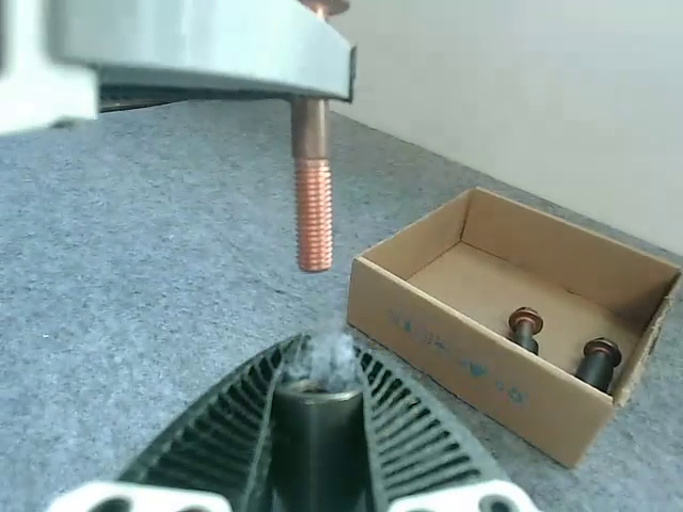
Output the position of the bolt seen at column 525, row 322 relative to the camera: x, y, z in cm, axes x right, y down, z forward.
(10.5, 4.1, 29.7)
